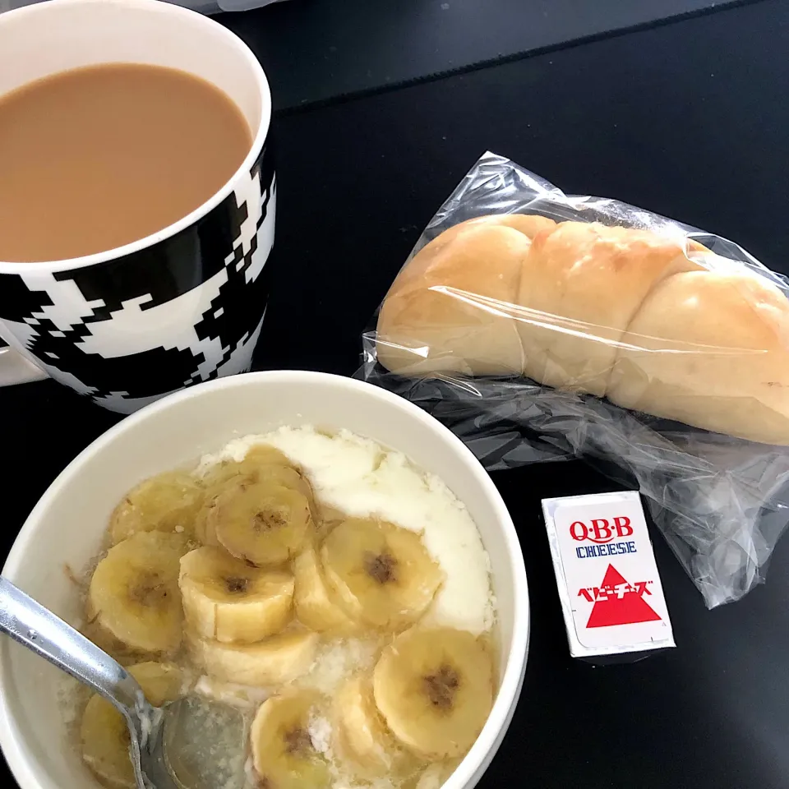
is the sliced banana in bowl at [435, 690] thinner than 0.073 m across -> yes
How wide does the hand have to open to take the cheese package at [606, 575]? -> about 0.028 m
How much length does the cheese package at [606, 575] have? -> about 0.046 m
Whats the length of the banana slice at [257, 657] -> about 0.031 m
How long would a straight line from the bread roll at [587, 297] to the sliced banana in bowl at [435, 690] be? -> about 0.122 m
